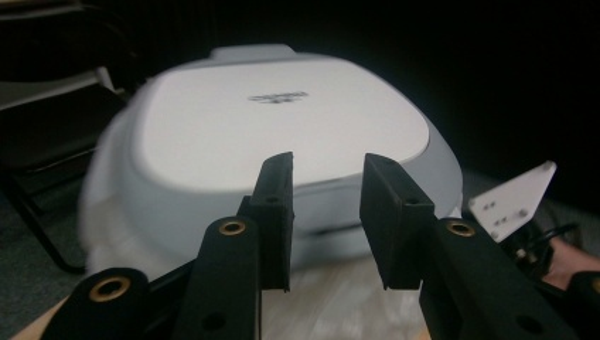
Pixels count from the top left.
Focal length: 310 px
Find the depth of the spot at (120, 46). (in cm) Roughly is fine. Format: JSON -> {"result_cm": 80}
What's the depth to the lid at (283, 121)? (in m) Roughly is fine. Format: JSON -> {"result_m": 0.18}
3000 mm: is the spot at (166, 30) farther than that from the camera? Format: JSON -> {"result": false}
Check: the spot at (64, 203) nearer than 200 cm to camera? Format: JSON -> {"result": true}
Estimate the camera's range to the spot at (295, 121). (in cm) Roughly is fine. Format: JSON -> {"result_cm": 18}
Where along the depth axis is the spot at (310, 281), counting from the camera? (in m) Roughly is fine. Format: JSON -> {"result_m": 0.12}
